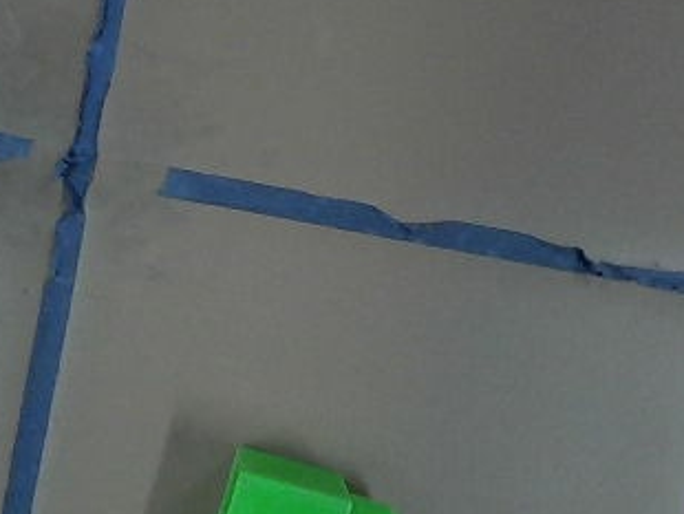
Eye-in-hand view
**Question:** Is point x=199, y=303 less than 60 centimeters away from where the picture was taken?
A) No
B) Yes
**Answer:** B

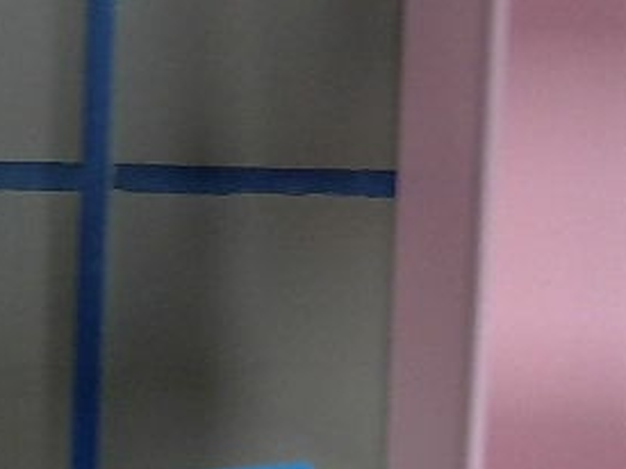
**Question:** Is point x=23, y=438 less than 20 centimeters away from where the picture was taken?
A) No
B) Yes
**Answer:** A

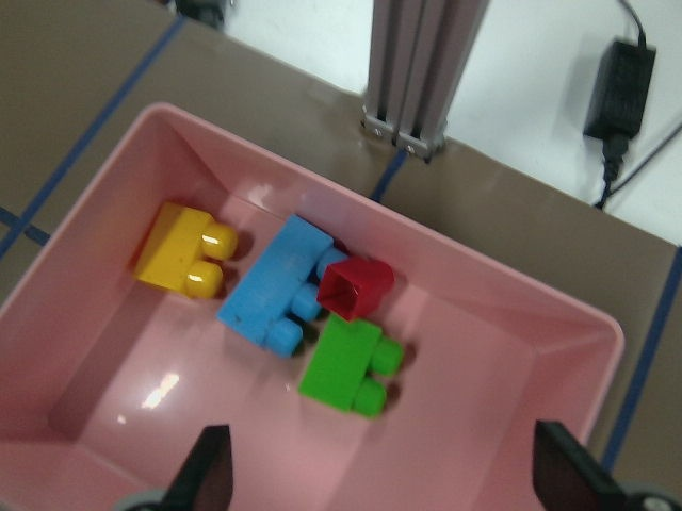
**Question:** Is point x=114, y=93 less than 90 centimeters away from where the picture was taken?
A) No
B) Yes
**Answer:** B

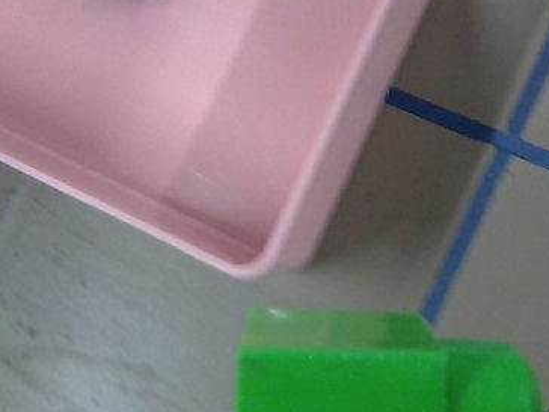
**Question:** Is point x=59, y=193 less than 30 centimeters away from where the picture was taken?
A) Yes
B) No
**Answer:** B

